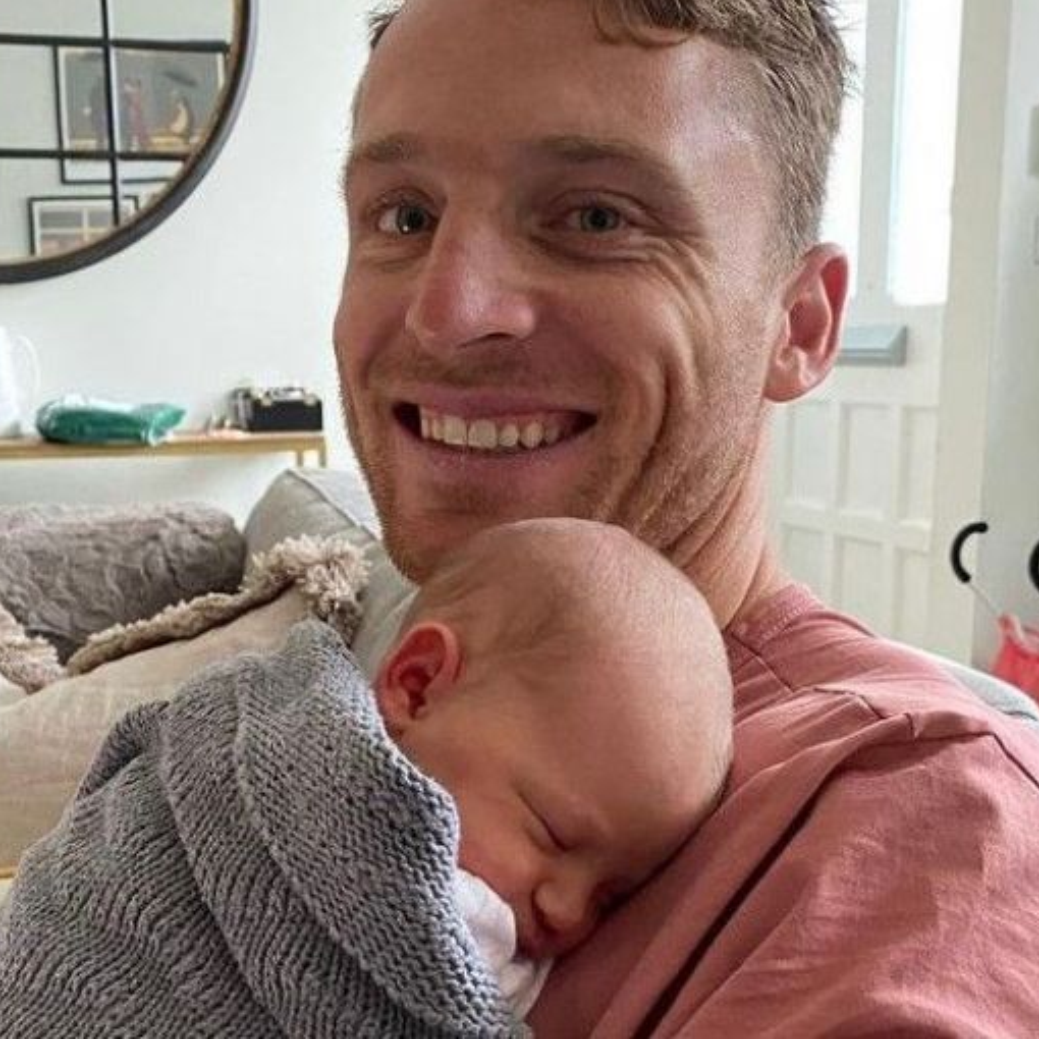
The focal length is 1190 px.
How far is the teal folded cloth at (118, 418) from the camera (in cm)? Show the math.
Opposite edges: (36, 416), (180, 425)
Actual size ≈ 34.8 cm
Apparent size = √((180 - 36)² + (425 - 416)²) = 144 px
Depth = focal length × actual size / apparent size = 1190 × 34.8 / 144 = 287.6 cm
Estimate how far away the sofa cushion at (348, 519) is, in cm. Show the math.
Opposite edges: (271, 482), (403, 618)
Actual size ≈ 27.8 cm
Apparent size = √((403 - 271)² + (618 - 482)²) = 190 px
Depth = focal length × actual size / apparent size = 1190 × 27.8 / 190 = 174.1 cm
